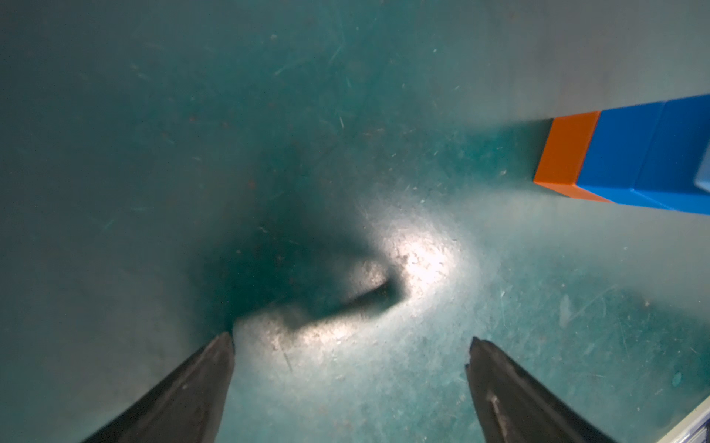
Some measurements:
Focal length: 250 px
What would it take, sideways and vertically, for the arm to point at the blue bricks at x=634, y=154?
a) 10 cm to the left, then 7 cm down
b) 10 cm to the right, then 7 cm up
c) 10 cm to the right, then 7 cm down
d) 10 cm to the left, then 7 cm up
b
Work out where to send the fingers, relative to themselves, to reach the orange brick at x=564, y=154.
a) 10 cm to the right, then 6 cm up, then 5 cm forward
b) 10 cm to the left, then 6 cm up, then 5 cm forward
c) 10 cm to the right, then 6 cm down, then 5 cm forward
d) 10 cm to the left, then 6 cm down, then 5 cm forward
a
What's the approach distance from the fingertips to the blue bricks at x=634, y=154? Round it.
3 cm
